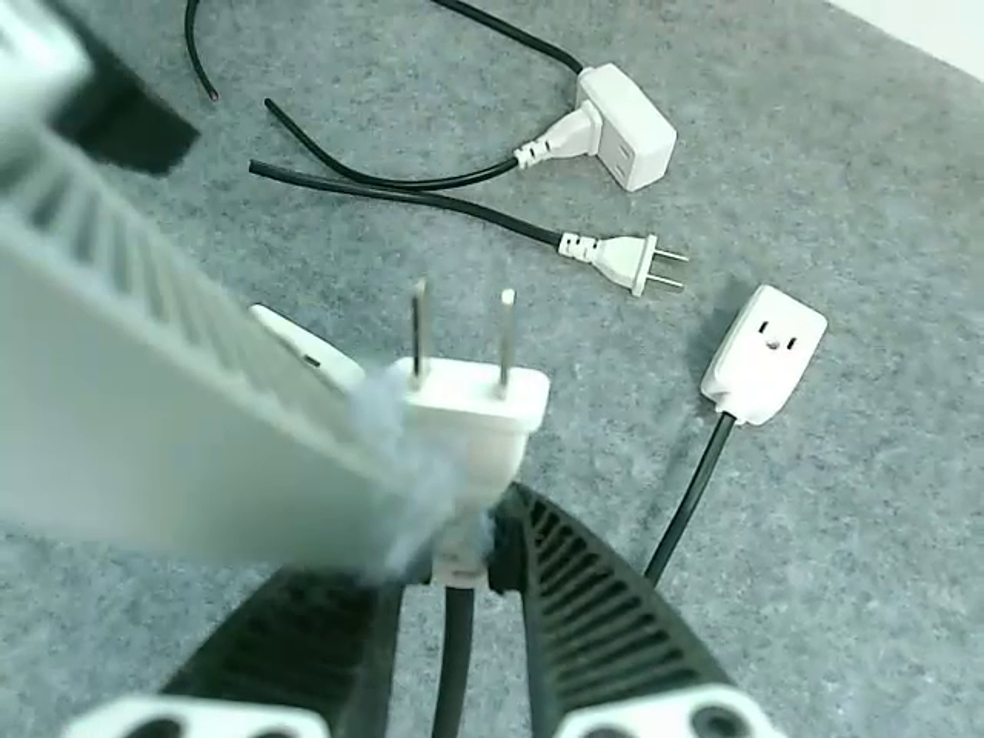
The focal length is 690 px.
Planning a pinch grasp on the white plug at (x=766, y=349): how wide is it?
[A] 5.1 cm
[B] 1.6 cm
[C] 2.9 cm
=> C
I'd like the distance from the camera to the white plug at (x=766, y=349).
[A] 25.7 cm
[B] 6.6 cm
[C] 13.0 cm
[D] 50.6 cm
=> A
